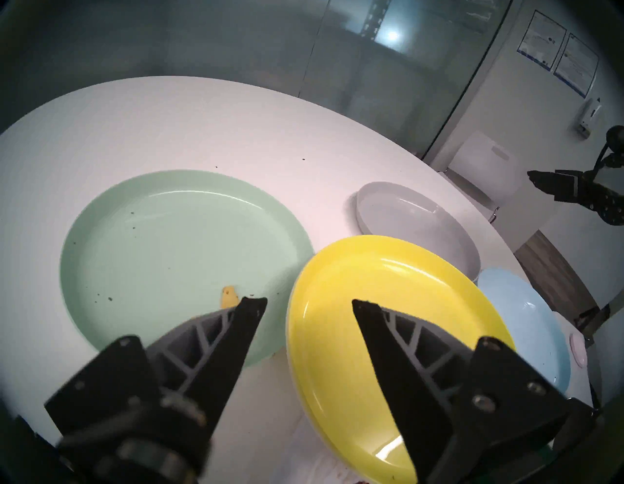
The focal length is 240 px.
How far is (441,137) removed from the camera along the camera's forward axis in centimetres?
162.2

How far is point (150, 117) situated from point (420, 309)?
1.419ft

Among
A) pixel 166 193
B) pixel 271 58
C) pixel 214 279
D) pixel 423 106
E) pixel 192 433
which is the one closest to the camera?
pixel 192 433

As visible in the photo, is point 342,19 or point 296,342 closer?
point 296,342

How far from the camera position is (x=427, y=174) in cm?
51.8

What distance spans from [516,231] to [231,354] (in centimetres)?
199.0

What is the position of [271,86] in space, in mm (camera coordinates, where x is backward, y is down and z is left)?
(-734, -504, 127)

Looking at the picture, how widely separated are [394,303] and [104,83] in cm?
61.9

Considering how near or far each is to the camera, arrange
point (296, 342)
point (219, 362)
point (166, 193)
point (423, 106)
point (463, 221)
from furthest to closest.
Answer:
point (423, 106), point (463, 221), point (166, 193), point (296, 342), point (219, 362)

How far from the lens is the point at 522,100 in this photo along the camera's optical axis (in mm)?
1170

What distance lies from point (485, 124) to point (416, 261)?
1.781 meters

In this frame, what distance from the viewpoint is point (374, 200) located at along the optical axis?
34.1 centimetres

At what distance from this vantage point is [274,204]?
0.238 meters

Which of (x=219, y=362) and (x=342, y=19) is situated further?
(x=342, y=19)

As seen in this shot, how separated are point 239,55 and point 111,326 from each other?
0.758 metres

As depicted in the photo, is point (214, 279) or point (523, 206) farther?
point (523, 206)

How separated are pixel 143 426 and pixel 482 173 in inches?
72.22

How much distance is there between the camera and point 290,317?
0.135 meters

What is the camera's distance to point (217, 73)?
2.022 feet

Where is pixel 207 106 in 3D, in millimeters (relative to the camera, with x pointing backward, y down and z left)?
(-400, -242, 187)

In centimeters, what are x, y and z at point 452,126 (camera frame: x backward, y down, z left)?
(-154.4, -81.0, -100.3)

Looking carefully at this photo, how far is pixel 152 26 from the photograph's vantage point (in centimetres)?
44.3

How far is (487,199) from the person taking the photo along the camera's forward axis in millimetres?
1463
